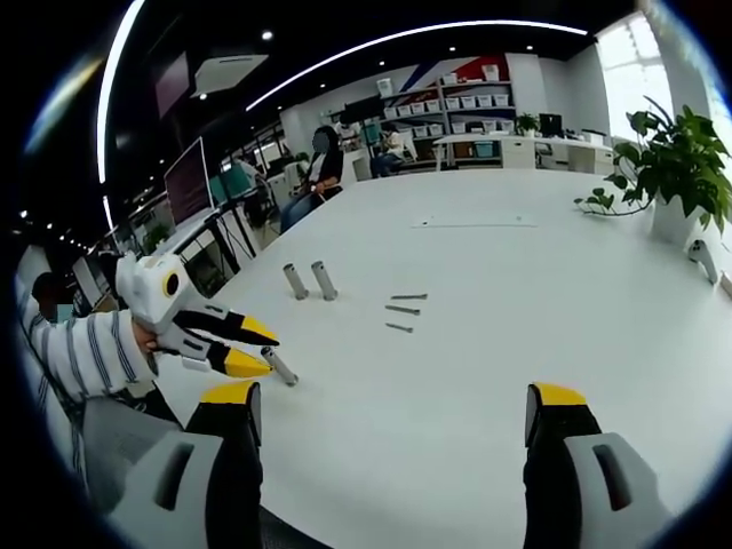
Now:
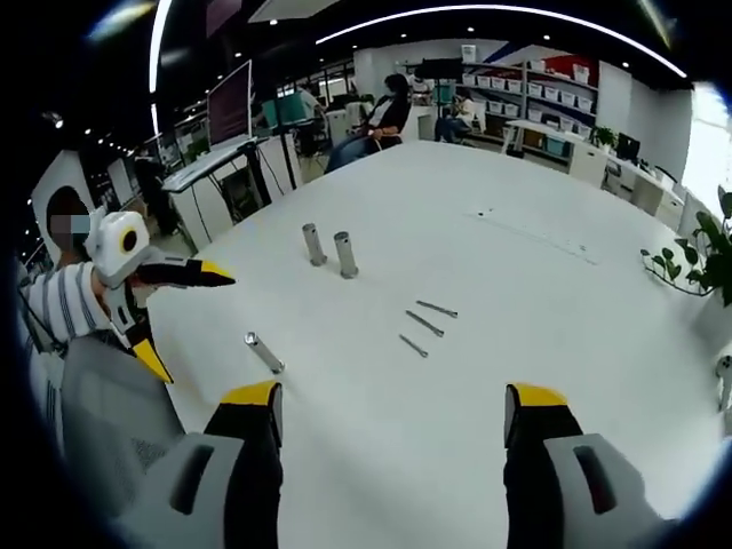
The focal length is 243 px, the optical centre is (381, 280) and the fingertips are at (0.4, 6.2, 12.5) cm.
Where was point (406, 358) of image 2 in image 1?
[394, 338]
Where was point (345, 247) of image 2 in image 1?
[323, 274]
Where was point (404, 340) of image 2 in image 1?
[389, 326]
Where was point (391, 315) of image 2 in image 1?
[374, 313]
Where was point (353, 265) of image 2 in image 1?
[333, 289]
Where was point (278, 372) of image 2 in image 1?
[293, 384]
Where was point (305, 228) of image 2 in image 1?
[286, 268]
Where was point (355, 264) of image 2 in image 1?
[333, 288]
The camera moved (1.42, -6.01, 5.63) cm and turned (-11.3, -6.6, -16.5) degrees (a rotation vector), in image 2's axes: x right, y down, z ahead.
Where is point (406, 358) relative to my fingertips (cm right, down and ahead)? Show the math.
In image 1: (394, 338)
Lens distortion: small
Corrected for the turn = (394, 338) rotated by (11.3, 6.6, 16.5) degrees = (411, 295)
Parallax in y = 295 - 358 = -63 px
Pixels from centre = 295 - 280 = 15 px
Depth = (focal length × move down - pixels from centre × move ahead) / parallax = (243 × (-6.01) - 15 × 5.63) / (-63) = (-1460.43 - 84.45) / (-63) = -1544.88 / (-63) = 24.5 cm
Right of the camera ≈ 2.6 cm
Down from the camera ≈ 8.1 cm
Offset = (right, down, depth) - fingertips = (2.6, 8.1, 24.5) - (0.4, 6.2, 12.5) = (2.2, 1.9, 12.0) cm
If I closed now, would that point be between the fingertips? no
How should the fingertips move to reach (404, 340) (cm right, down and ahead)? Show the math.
In image 1: (389, 326)
Lens distortion: small
Corrected for the turn = (389, 326) rotated by (11.3, 6.6, 16.5) degrees = (410, 283)
Parallax in y = 283 - 340 = -57 px
Pixels from centre = 283 - 280 = 3 px
Depth = (focal length × move down - pixels from centre × move ahead) / parallax = (243 × (-6.01) - 3 × 5.63) / (-57) = (-1460.43 - 16.89) / (-57) = -1477.32 / (-57) = 25.9 cm
Right of the camera ≈ 2.5 cm
Down from the camera ≈ 6.6 cm
Offset = (right, down, depth) - fingertips = (2.5, 6.6, 25.9) - (0.4, 6.2, 12.5) = (2.1, 0.4, 13.4) cm
If I closed now, would that point be between the fingertips? no
